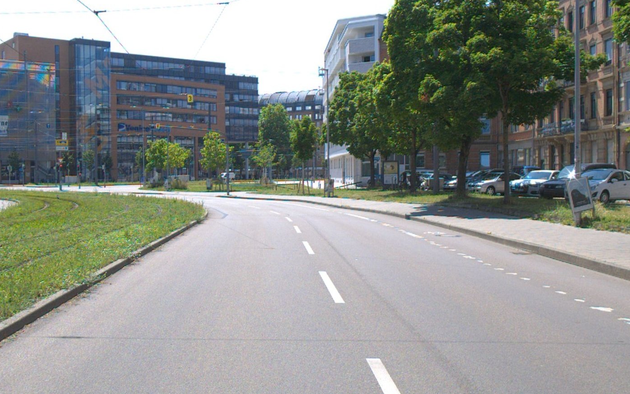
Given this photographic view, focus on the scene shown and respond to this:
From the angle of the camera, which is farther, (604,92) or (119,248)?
(604,92)

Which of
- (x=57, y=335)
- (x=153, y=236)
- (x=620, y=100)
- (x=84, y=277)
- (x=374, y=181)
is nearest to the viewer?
(x=57, y=335)

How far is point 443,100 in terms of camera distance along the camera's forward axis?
29.2m

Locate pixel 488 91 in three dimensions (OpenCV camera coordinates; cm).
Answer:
(638, -372, 2719)

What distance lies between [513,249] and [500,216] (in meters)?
9.56

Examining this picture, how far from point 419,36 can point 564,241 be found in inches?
844

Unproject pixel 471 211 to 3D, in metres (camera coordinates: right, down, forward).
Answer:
(6.46, 0.58, 30.56)

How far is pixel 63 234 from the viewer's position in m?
18.1

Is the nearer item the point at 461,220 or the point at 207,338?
the point at 207,338

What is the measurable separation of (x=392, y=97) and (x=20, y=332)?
2723 cm

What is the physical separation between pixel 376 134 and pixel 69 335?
44665 millimetres

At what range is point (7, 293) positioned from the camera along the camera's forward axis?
872 centimetres

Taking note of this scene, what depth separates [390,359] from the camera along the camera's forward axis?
653 centimetres

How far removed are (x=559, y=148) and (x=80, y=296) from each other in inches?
2382

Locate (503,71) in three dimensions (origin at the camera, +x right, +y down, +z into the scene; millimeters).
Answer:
(7220, -4590, 28259)

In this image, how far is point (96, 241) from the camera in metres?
15.5

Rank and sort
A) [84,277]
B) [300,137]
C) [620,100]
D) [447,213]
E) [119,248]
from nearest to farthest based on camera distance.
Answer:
[84,277] → [119,248] → [447,213] → [620,100] → [300,137]

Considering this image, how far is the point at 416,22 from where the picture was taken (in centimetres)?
3190

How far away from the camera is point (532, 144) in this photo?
69.9m

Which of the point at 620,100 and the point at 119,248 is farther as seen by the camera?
the point at 620,100

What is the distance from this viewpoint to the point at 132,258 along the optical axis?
1268cm

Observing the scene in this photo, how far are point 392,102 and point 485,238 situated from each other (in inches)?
522

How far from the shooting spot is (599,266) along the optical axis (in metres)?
13.5
